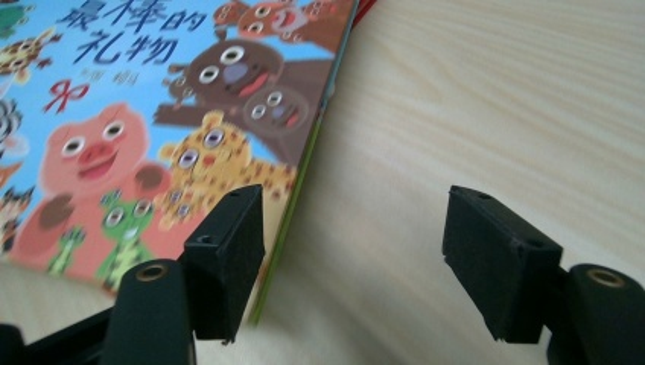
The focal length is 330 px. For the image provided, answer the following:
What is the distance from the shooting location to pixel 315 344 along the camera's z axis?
4.78 inches

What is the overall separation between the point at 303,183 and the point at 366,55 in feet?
0.306

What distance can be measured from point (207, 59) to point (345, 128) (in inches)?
3.30

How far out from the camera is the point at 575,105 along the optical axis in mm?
159

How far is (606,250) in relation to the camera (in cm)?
12.5

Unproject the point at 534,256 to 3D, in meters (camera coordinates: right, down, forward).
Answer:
(0.041, 0.014, 0.063)

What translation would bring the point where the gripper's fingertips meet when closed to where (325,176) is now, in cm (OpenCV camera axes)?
(-0.7, -0.9, 4.7)

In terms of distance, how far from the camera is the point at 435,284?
0.127 metres

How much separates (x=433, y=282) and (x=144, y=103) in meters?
0.160

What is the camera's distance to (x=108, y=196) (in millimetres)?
139

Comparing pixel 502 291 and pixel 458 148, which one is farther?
pixel 458 148

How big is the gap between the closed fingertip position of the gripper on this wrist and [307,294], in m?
0.045

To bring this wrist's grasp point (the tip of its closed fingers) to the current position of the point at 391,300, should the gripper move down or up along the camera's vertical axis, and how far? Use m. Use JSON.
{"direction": "down", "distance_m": 0.039}

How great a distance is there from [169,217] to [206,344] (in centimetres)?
4.8

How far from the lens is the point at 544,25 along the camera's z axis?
0.623ft

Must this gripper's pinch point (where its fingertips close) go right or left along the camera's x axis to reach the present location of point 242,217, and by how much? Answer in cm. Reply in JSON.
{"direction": "left", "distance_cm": 2.7}

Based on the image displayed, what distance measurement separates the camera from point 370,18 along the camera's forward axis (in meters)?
0.216

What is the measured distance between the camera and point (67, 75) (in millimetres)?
181

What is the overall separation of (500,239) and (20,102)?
23.2 cm

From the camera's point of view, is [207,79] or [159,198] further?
[207,79]

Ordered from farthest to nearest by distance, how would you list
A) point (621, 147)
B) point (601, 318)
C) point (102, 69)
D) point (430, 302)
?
point (102, 69)
point (621, 147)
point (430, 302)
point (601, 318)

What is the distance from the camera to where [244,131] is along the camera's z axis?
6.01 inches

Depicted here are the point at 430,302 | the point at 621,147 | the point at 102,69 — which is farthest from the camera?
the point at 102,69

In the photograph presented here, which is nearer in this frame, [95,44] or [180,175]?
[180,175]

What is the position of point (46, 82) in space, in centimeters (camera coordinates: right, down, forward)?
(-15.1, -5.5, 18.0)

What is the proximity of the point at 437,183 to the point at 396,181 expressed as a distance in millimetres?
18

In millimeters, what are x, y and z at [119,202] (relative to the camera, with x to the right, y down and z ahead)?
(-84, 9, 136)
